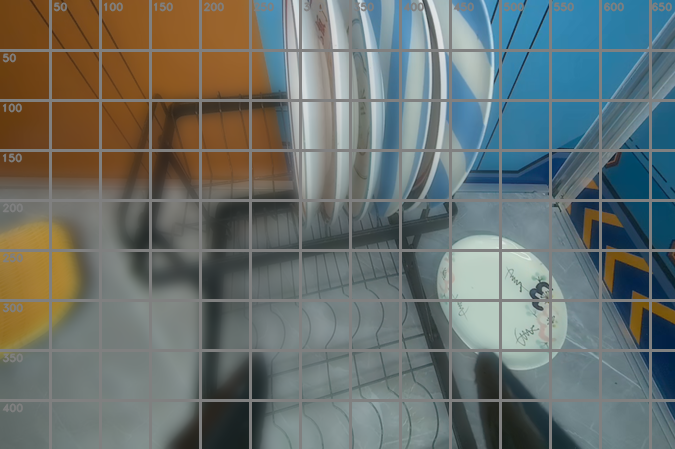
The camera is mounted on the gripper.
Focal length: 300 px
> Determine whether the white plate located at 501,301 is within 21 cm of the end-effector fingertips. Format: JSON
{"estimate": false}
